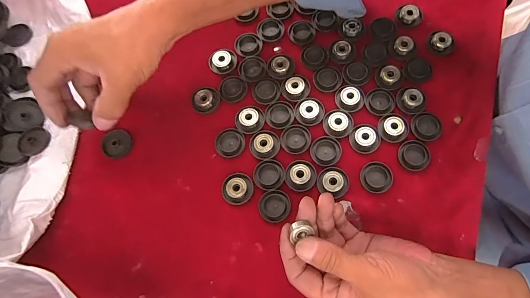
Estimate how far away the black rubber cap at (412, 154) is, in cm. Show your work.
Endpoints: (397, 156), (430, 156)
True size ~ 3.5 cm
Apparent size = 430 - 397 = 33 px
Focal length ~ 310 px
Depth = focal length * true size / apparent size = 310 * 3.5 / 33 = 32.9 cm
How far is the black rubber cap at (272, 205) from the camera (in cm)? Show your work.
Endpoints: (274, 190), (274, 223)
True size ~ 3.5 cm
Apparent size = 223 - 190 = 33 px
Depth = focal length * true size / apparent size = 310 * 3.5 / 33 = 32.9 cm
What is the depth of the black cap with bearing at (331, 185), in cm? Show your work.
Endpoints: (317, 183), (349, 183)
True size ~ 3.4 cm
Apparent size = 349 - 317 = 32 px
Depth = focal length * true size / apparent size = 310 * 3.4 / 32 = 32.9 cm
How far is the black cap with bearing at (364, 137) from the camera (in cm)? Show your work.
Endpoints: (349, 139), (380, 139)
True size ~ 3.4 cm
Apparent size = 380 - 349 = 31 px
Depth = focal length * true size / apparent size = 310 * 3.4 / 31 = 34.0 cm
